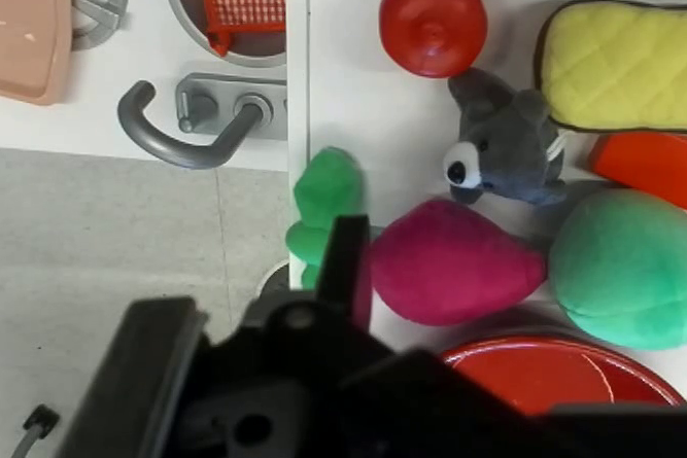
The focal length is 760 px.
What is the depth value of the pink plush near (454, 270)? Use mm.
310
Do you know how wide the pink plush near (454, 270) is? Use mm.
59
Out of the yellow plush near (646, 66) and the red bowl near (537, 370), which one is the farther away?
red bowl
